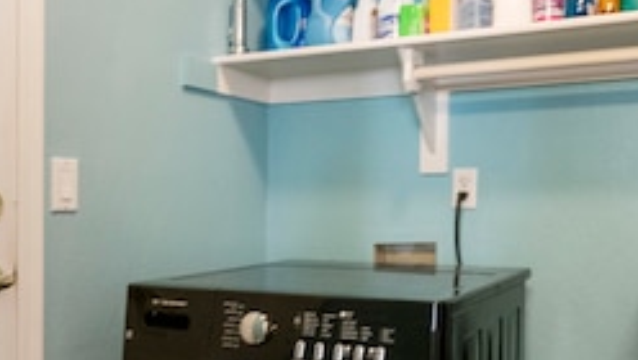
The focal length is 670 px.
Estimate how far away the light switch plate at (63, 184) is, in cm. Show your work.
Edges: (64, 156), (63, 213)
Physical size ≈ 12.1 cm
Apparent size = √((64 − 63)² + (213 − 156)²) = 57 px
Depth = focal length × physical size ÷ apparent size = 670 × 12.1 ÷ 57 = 142.2 cm
